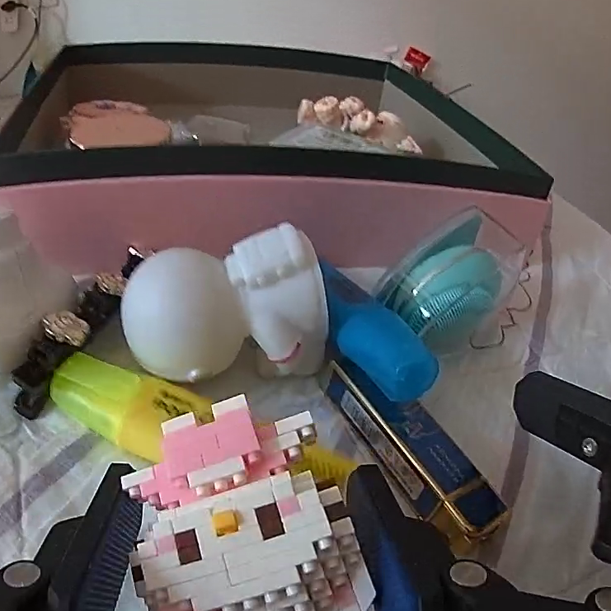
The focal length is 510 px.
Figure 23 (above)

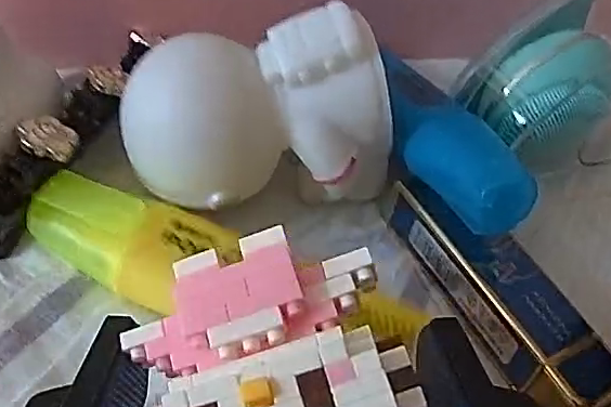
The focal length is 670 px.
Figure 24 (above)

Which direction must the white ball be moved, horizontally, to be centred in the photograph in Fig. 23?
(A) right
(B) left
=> A
